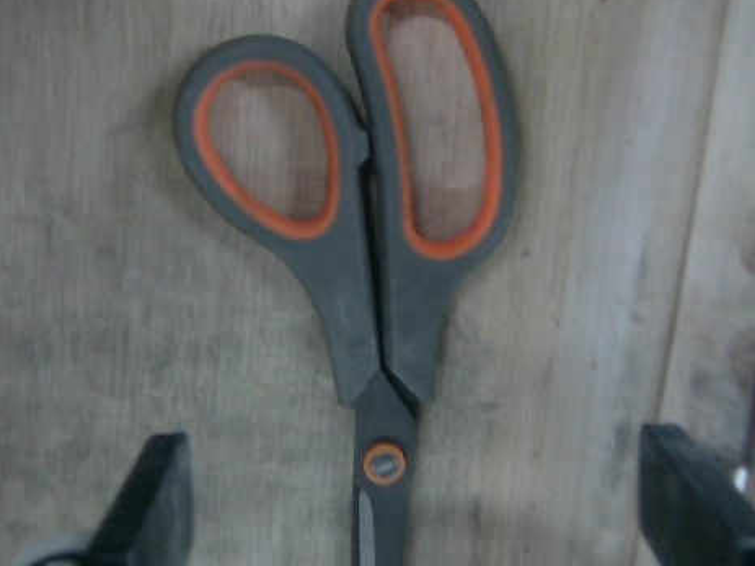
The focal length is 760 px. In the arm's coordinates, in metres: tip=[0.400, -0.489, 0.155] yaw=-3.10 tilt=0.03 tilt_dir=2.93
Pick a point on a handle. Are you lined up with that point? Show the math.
Handle: at (421, 268)
Spot straight below the gripper: (400, 401)
Error right in the picture ~ 0.005 m
Error up in the picture ~ 0.034 m
Picture right, in the arm's axes = (cos(yaw), sin(yaw)) = (cos(-3.10), sin(-3.10)) = (-0.999, -0.042)
Picture up, in the arm's axes = (-sin(yaw), cos(yaw)) = (0.042, -0.999)
Move = error right * picture right + error up * picture up = 0.005 * (-0.999, -0.042) + 0.034 * (0.042, -0.999) = (-0.004, -0.034) m
Goal = tip + move = (0.400, -0.489) + (-0.004, -0.034) = (0.396, -0.523) m
Distance to move = sqrt((-0.004)**2 + (-0.034)**2) = 0.034 m
Lined up (within 0.02 m)? 0.034 >= 0.02, so no
